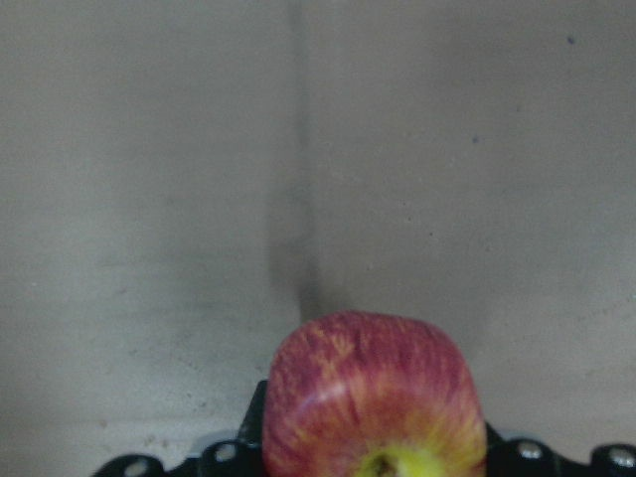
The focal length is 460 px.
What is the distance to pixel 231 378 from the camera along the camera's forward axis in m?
0.176

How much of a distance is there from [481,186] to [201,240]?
104mm

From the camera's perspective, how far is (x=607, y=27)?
0.525ft

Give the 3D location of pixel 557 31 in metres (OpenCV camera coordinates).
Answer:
(0.083, -0.073, 0.160)

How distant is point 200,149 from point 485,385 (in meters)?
0.138

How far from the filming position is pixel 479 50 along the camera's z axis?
16.1 cm

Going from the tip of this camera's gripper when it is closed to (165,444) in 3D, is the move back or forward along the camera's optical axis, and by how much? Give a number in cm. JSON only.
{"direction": "forward", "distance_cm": 1.9}

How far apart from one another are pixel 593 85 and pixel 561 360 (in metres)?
0.102

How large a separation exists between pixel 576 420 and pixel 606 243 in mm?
70

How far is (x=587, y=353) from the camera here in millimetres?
176

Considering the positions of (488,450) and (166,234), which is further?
(166,234)

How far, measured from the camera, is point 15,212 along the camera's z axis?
167mm

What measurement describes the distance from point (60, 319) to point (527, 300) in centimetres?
17.5

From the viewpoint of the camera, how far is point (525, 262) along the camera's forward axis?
0.560 ft

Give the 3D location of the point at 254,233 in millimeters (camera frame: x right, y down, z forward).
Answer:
(-23, -3, 168)

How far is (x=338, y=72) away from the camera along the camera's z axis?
0.528 feet

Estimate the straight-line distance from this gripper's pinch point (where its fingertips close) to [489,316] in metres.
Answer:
0.061

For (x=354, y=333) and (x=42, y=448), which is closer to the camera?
(x=354, y=333)

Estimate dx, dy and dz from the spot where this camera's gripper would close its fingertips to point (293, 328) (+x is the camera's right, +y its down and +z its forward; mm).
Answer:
(-22, -25, 13)

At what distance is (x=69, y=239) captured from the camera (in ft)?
0.553

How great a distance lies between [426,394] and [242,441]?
4.7 centimetres

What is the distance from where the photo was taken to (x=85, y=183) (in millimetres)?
166

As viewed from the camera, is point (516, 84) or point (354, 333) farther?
point (516, 84)

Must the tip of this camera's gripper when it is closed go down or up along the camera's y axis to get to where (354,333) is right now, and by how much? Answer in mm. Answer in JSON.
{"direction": "up", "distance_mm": 33}

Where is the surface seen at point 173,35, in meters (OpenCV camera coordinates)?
(-0.050, -0.071, 0.159)
